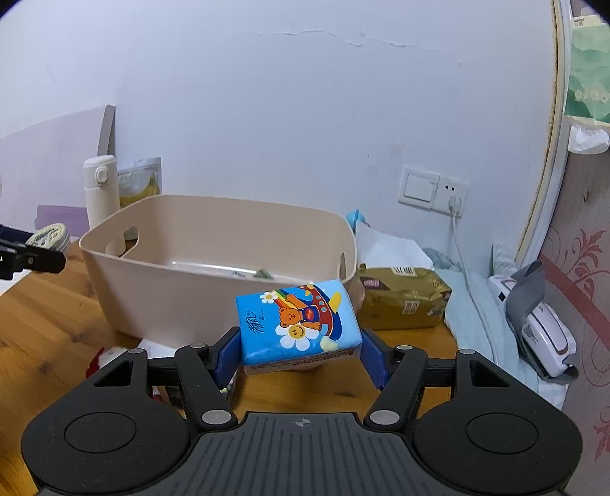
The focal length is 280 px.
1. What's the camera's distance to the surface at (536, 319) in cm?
Approximately 37.3 cm.
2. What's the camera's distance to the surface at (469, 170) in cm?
Approximately 56.8 cm.
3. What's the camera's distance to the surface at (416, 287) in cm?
Approximately 34.3 cm.
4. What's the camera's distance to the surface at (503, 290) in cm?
Approximately 44.6 cm.
